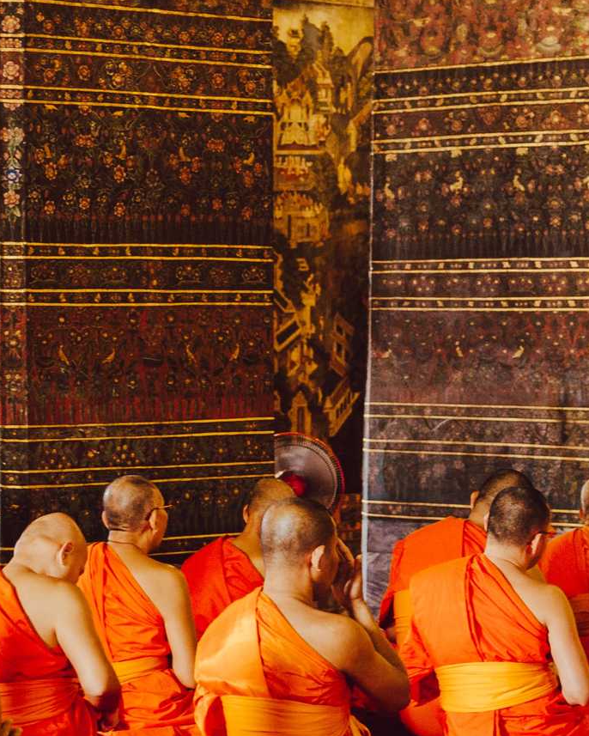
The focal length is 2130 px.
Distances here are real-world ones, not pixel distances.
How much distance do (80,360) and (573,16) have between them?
10.4ft

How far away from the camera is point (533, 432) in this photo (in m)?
10.6

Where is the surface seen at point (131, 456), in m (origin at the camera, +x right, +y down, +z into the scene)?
(-0.70, 0.38, 9.19)

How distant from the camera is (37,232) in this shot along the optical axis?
352 inches

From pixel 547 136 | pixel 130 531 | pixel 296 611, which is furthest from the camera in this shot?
pixel 547 136

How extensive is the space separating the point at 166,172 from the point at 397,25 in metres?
2.36

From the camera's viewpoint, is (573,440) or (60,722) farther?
(573,440)

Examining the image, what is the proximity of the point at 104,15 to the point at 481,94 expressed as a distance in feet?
8.21

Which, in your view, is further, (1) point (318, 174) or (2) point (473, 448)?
(1) point (318, 174)

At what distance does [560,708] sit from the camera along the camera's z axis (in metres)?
6.90

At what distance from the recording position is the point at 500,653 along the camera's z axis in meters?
6.84

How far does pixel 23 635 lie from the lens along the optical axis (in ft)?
21.2

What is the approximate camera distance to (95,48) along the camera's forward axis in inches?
357

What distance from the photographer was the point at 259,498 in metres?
8.00

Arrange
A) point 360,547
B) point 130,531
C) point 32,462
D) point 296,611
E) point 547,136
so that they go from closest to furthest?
point 296,611 < point 130,531 < point 32,462 < point 547,136 < point 360,547

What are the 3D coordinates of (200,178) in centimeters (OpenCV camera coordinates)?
(-42, -85, 947)

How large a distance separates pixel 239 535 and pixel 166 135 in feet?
6.10

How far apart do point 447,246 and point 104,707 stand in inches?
200

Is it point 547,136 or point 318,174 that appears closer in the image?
point 547,136

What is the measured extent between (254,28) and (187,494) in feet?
6.99

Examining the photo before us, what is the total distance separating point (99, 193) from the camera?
29.9 feet

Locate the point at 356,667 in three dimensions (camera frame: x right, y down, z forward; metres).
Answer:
(0.17, 0.84, 5.97)

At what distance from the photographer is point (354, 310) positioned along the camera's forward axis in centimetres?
1454
